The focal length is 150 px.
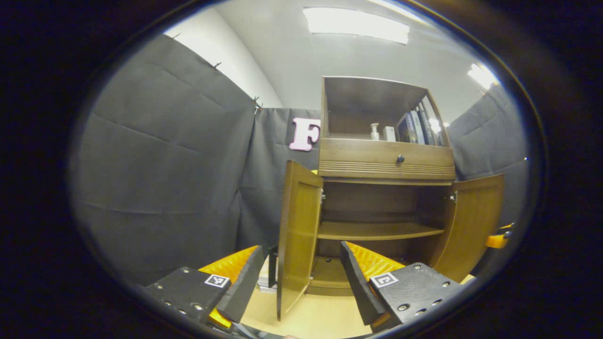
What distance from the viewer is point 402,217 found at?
0.70 m

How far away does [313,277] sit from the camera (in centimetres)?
46.7

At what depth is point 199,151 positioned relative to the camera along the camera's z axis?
2.317 feet

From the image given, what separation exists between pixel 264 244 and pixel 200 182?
2.124 ft

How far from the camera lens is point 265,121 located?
1208mm

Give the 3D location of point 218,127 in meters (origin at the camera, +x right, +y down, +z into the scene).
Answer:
(-0.540, -0.331, 0.835)

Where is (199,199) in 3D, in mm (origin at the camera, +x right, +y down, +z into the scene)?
(-562, 174, 678)

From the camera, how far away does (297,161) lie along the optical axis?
1.12m

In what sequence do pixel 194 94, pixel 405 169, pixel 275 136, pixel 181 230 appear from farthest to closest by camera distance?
pixel 275 136 → pixel 194 94 → pixel 181 230 → pixel 405 169

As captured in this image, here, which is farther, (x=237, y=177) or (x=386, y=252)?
(x=237, y=177)

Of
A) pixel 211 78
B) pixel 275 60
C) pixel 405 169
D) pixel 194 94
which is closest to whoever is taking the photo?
pixel 405 169

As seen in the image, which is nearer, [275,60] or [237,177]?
[237,177]

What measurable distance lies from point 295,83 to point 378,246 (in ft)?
7.89

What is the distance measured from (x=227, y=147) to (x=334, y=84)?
0.80 meters

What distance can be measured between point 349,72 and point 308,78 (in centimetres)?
58.9

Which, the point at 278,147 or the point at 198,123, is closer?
the point at 198,123

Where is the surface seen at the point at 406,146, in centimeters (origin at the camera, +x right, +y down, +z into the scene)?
(39.9, -10.9, 45.9)

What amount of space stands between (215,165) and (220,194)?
20.4cm

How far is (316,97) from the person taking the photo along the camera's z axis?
217.9cm

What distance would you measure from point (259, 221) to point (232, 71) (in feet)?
5.29

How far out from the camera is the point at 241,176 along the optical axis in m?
1.04

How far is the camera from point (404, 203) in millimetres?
723

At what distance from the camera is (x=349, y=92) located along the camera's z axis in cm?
72.0
